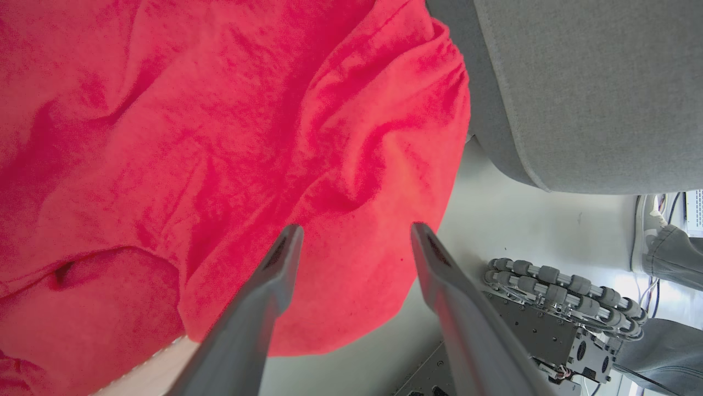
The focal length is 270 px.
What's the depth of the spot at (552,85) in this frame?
roughly 24.1 centimetres
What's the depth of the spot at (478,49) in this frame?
roughly 27.2 centimetres
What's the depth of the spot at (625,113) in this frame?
roughly 21.7 centimetres
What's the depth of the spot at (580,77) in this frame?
roughly 22.3 centimetres
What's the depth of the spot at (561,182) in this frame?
roughly 30.7 centimetres
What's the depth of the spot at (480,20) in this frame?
roughly 25.3 centimetres
